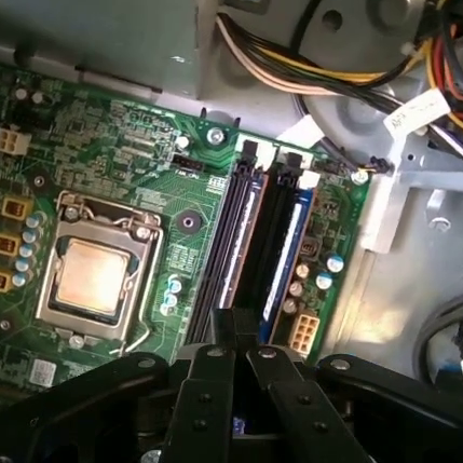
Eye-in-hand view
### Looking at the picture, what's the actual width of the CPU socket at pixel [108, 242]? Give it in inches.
2.0

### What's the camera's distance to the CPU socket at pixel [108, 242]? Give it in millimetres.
204

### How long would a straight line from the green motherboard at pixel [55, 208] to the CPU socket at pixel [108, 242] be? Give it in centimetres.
3.1

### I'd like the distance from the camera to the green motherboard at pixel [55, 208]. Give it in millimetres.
206

